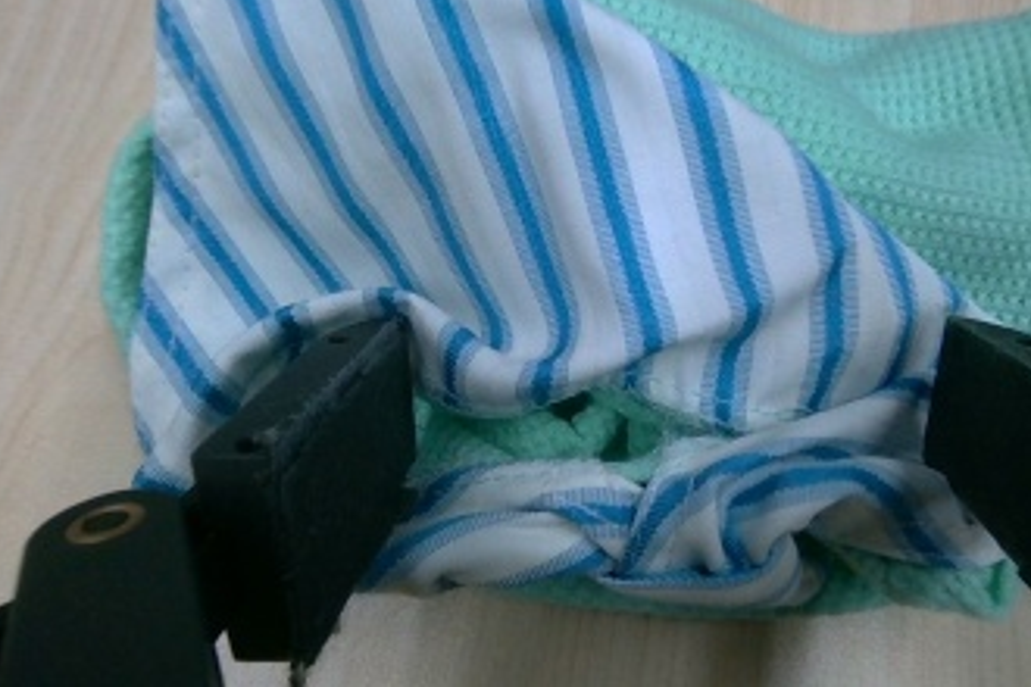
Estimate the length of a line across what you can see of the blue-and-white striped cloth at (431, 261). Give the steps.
True size ≈ 11.3 cm
Edge pixels: (147, 246), (958, 291)
Size in pixels = √((958 − 147)² + (291 − 246)²) = 812 px
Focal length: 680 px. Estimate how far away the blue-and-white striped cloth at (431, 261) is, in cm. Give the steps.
Depth = focal length × true size ÷ size in pixels = 680 × 11.3 ÷ 812 = 9.5 cm
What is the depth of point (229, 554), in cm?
6.1
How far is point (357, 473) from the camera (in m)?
0.076
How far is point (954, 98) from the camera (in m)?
0.115
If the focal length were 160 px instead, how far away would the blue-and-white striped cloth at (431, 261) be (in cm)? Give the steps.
Depth = focal length × true size ÷ size in pixels = 160 × 11.3 ÷ 812 = 2.2 cm
